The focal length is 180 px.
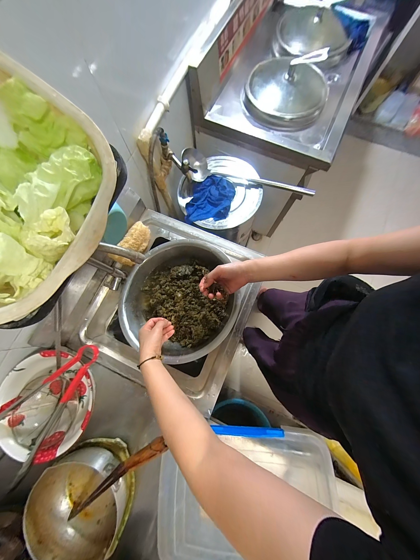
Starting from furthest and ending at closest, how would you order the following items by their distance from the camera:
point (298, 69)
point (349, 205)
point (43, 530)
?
point (349, 205)
point (298, 69)
point (43, 530)

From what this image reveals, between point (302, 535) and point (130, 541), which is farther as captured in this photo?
point (130, 541)

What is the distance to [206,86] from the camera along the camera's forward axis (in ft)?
2.220

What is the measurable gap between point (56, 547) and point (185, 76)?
1288 mm

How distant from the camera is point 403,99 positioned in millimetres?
1297

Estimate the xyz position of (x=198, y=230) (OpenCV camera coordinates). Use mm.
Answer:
(-39, -164, 608)

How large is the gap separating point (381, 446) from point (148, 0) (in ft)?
4.139

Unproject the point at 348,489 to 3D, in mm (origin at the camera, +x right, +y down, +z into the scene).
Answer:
(323, 490, 426)

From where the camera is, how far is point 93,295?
0.553 metres

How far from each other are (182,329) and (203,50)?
87.2cm

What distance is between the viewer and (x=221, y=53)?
2.138 ft

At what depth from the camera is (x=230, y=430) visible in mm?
444

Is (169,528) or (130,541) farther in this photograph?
(130,541)

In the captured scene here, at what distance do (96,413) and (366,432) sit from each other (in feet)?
1.900

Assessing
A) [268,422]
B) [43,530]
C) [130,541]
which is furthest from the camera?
[268,422]

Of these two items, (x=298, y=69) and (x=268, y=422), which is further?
(x=268, y=422)

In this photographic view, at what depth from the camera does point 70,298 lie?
48.2 cm

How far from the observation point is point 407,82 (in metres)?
1.254

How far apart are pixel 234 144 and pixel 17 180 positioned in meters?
0.778

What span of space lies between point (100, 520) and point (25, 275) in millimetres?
612

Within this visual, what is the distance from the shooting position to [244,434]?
43.6 cm

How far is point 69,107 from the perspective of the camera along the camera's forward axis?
7.74 inches

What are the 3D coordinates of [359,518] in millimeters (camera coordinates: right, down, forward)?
(321, 514, 392)
